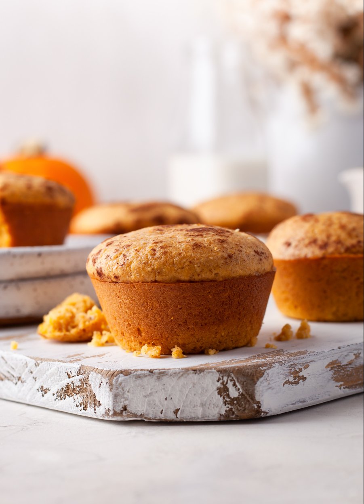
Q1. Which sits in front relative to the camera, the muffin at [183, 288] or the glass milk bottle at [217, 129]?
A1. muffin

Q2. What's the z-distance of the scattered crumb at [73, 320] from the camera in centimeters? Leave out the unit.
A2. 44.2

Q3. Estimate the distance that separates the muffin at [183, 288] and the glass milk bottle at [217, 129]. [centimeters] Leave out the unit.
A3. 41.6

